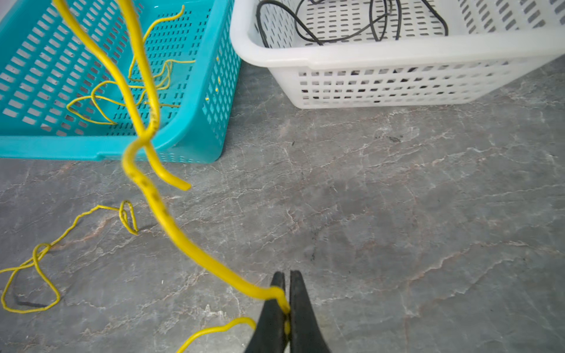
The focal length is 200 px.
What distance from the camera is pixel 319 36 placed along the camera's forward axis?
0.269 m

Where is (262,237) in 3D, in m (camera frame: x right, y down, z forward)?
(-0.023, 0.064, 0.197)

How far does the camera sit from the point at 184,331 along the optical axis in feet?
0.591

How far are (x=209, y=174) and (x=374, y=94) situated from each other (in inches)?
7.57

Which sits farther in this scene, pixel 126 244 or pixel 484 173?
pixel 126 244

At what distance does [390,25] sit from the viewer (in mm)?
260

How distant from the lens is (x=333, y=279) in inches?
6.93

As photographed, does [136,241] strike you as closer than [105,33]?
Yes

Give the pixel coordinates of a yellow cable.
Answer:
(149, 131)

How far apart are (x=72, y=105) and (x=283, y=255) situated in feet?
1.039

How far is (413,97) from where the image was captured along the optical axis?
195mm

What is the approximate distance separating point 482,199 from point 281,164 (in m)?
0.190

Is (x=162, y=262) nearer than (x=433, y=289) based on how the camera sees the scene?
No

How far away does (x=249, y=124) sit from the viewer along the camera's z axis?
0.245 m

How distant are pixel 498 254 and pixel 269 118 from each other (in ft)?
0.805

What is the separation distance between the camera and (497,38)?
11.1 centimetres

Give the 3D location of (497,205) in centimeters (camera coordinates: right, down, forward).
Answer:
(18.8, 3.0, 17.6)

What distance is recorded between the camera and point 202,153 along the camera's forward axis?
194 mm
